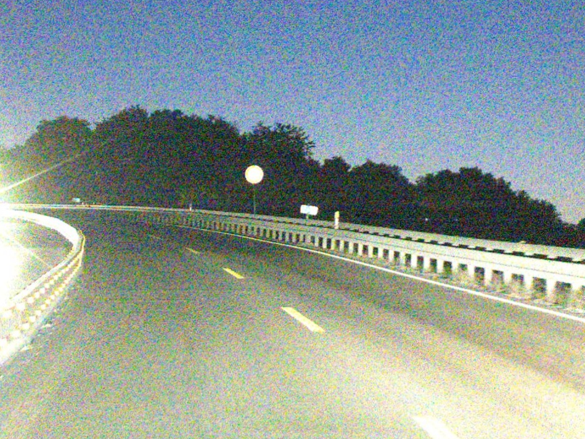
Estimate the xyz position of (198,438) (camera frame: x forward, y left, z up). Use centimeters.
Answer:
(1358, 61, -140)

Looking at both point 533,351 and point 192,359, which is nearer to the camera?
point 192,359

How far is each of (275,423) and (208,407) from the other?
1.08 m

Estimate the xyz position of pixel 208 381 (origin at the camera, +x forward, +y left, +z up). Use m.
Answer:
(17.75, 0.71, -1.36)

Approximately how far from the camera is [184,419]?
48.1ft

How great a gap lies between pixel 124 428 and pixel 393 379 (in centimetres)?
467

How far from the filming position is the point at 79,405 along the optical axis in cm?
1559

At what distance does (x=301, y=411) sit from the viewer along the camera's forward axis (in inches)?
605

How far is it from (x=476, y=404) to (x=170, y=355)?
5276 millimetres

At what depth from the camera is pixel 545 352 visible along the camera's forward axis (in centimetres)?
2188

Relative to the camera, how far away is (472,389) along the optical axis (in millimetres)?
17401

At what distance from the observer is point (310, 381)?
58.9 ft

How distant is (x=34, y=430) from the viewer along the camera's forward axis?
46.0 feet

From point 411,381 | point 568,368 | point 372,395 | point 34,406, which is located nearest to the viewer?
point 34,406

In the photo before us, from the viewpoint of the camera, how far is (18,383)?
1744 cm

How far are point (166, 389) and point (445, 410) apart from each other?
2.59 meters

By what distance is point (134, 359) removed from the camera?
66.1 feet

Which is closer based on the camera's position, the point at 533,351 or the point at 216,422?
the point at 216,422

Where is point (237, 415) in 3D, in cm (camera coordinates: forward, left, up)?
(1504, 39, -138)

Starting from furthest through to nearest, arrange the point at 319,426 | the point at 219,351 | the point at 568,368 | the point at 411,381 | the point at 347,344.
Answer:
1. the point at 347,344
2. the point at 219,351
3. the point at 568,368
4. the point at 411,381
5. the point at 319,426

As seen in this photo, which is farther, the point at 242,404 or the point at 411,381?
the point at 411,381

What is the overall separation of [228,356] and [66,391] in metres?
4.04

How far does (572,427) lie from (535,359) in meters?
6.27
